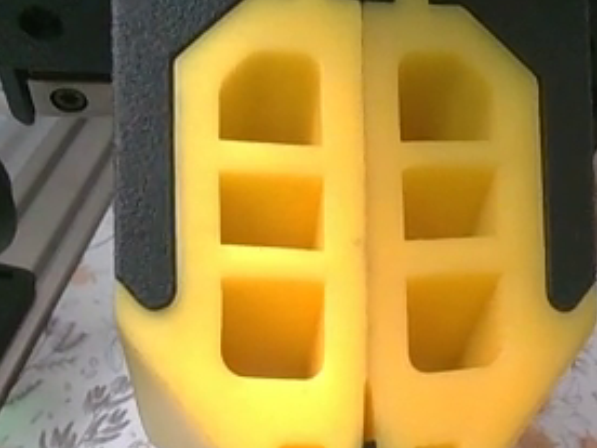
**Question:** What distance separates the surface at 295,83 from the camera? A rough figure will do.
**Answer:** About 9 centimetres.

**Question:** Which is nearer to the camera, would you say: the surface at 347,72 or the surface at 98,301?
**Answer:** The surface at 347,72.

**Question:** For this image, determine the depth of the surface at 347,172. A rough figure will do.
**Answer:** About 9 centimetres.

